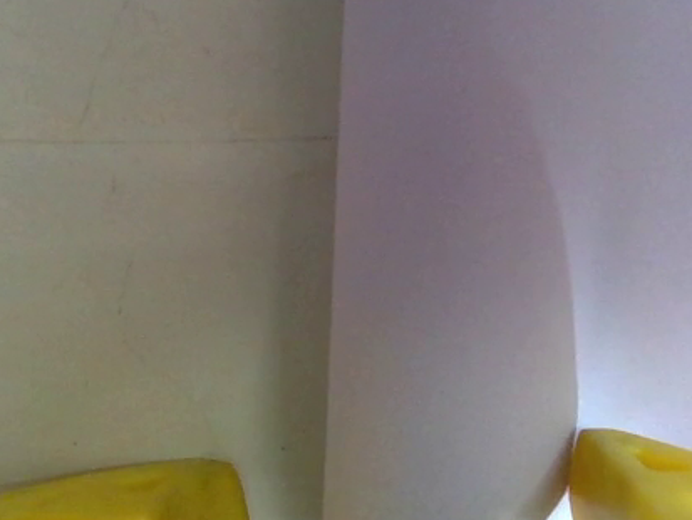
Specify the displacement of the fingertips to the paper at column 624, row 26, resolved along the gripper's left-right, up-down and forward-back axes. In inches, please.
The move is 1.2 inches to the right, 2.3 inches up and 0.7 inches forward.
